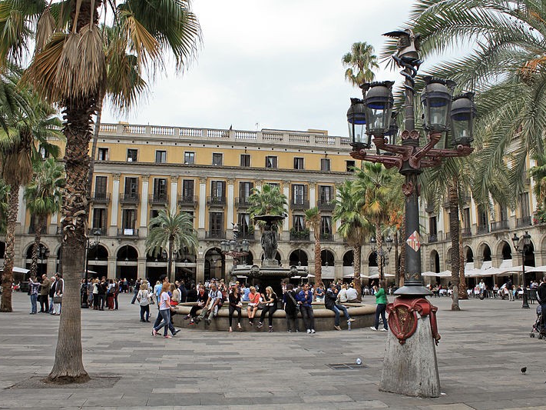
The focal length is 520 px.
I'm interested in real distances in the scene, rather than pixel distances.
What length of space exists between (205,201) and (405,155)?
152 feet

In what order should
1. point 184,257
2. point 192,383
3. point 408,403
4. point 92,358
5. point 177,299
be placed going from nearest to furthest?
point 408,403, point 192,383, point 92,358, point 177,299, point 184,257

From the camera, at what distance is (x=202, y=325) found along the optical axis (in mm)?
16278

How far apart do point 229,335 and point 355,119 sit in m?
8.66

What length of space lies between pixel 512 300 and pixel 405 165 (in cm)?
3262

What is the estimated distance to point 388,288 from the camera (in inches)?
2010

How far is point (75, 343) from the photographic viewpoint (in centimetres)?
773

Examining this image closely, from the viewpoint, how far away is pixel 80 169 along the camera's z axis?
8.10 metres

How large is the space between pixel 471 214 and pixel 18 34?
150 ft

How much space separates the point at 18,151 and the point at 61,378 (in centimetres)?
1203

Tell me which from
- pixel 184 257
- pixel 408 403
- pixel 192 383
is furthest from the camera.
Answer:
pixel 184 257

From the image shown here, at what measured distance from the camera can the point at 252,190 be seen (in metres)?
52.0

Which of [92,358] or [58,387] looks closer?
[58,387]

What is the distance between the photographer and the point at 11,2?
862 centimetres

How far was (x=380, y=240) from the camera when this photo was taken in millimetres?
33433

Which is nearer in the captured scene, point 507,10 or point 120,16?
point 120,16

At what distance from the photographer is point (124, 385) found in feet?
25.1

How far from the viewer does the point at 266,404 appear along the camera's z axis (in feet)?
21.3

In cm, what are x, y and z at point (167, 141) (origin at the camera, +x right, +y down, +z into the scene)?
(-1065, -634, 5243)

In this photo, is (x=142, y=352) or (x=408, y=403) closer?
(x=408, y=403)

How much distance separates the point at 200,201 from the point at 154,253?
692 cm

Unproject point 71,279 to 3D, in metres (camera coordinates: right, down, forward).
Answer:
(-2.99, 1.10, 7.76)

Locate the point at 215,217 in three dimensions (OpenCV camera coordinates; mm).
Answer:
(-5901, 1260, 53349)
